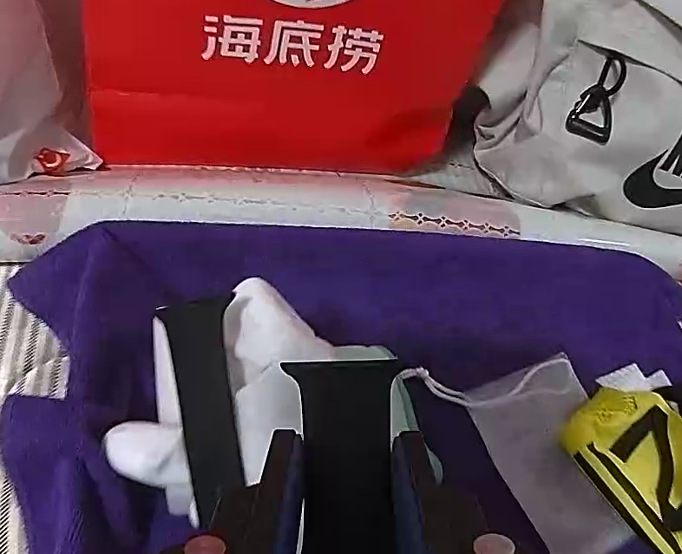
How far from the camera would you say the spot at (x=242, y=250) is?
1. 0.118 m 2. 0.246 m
2
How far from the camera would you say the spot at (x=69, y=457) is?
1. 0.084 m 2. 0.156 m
2
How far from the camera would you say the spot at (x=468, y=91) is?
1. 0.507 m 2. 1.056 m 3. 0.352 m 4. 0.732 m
3
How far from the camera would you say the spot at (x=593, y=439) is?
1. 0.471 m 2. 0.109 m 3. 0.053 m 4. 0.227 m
4
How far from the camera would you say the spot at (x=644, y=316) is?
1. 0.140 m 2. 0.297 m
2
